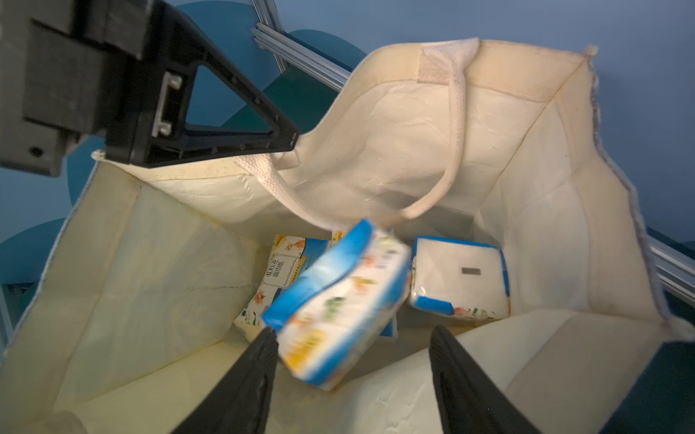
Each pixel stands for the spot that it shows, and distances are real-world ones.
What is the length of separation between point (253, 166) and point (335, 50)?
0.45 m

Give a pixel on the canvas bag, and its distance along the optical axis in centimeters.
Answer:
(375,149), 24.5 centimeters

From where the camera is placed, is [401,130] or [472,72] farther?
[401,130]

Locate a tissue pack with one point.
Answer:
(338, 289)

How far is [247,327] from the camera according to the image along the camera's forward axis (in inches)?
11.45

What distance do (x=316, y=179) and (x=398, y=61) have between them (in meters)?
0.11

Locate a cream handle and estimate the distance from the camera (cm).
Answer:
(455, 123), 19.6 cm

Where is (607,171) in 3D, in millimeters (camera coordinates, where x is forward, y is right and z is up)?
(126, 136, 19)

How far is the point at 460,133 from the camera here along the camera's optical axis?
0.657ft

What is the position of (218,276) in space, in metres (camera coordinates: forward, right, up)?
(0.272, -0.143, -0.068)

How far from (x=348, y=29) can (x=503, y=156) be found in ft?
1.25

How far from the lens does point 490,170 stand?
24.0cm

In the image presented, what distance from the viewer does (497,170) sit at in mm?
238

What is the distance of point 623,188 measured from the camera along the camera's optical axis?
0.388 feet

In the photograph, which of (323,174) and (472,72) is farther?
(323,174)

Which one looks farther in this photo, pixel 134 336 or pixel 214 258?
pixel 214 258

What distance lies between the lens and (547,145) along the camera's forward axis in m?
0.17

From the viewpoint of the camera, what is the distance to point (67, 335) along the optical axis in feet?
0.48

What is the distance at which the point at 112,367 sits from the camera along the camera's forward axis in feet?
0.57

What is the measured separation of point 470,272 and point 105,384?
0.31m
